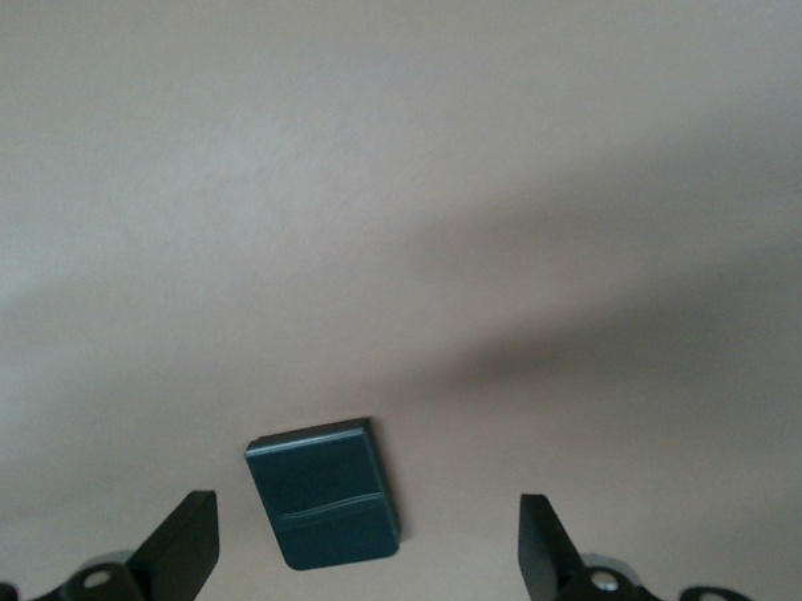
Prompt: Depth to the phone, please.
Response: 11.4 inches

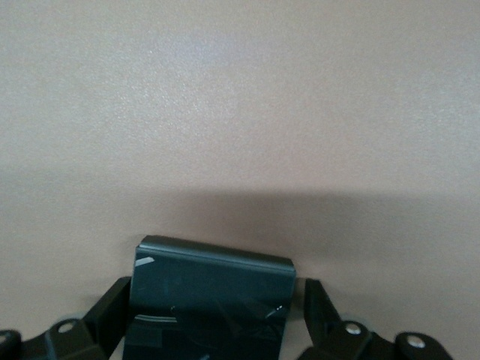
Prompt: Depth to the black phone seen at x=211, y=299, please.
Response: 5.0 inches

